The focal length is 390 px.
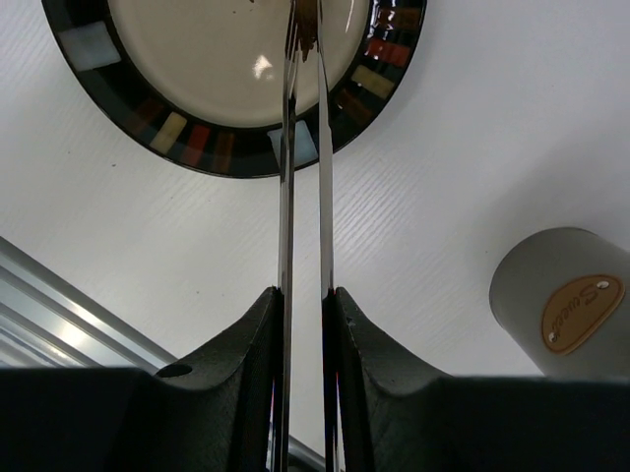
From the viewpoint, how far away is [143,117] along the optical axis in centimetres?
24.6

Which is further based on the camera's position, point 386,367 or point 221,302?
point 221,302

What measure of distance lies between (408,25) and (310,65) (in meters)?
0.064

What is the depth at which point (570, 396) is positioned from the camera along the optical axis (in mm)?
33

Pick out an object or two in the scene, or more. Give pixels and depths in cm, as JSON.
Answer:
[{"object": "plate", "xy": [186, 138], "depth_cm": 25.3}, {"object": "grey lunch box", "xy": [562, 305], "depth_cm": 23.9}]

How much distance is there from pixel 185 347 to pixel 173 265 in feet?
0.256

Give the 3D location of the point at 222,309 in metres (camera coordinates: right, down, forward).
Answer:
(-0.076, 0.058, 0.321)

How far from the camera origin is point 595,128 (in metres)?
0.278

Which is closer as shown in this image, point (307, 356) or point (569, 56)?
point (569, 56)

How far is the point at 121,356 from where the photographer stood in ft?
1.098

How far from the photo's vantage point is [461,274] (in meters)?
0.316

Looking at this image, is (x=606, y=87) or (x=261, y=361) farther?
(x=606, y=87)

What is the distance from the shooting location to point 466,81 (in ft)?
0.866

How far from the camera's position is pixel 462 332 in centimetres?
33.6

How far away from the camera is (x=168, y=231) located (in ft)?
0.971

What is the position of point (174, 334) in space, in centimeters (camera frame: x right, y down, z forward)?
(-12.0, 8.2, 32.9)

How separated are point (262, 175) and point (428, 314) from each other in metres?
0.184

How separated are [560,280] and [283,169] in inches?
7.78
